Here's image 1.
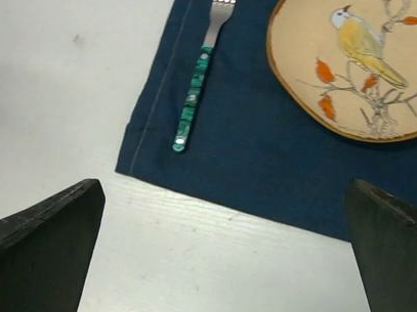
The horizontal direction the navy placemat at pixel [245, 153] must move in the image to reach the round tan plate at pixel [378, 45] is right.
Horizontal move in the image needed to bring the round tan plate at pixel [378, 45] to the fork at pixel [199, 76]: left.
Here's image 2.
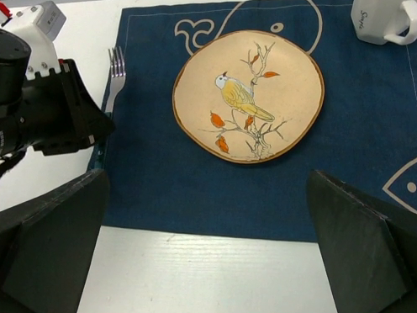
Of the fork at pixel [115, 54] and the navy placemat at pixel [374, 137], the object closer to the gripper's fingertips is the navy placemat.
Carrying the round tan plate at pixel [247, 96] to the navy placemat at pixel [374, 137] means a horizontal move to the right in the frame.
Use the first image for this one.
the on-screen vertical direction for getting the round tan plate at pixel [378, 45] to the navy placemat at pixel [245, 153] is down
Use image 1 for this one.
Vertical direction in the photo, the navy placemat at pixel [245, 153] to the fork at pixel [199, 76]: up.
